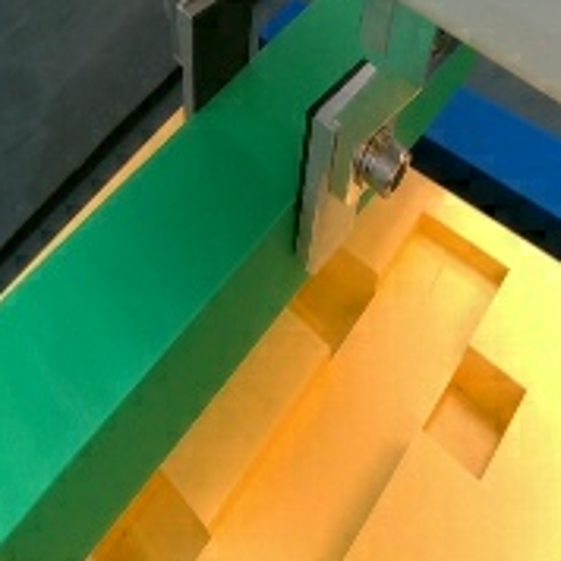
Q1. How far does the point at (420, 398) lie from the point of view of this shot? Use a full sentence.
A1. Relative to the camera, the point at (420, 398) sits at a depth of 19.6 centimetres.

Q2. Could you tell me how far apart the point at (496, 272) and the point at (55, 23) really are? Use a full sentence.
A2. As the crow flies, the point at (496, 272) to the point at (55, 23) is 28.5 centimetres.

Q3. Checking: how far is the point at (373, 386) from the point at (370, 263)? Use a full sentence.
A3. The point at (373, 386) and the point at (370, 263) sit about 4.0 centimetres from each other.

